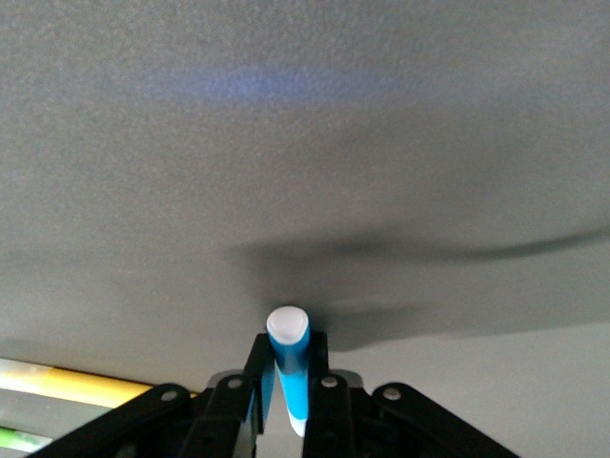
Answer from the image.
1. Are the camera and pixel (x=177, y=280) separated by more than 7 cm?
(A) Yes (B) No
(A)
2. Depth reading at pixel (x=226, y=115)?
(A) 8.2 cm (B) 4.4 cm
(A)
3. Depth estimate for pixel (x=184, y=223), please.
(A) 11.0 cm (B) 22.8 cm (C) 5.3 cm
(A)
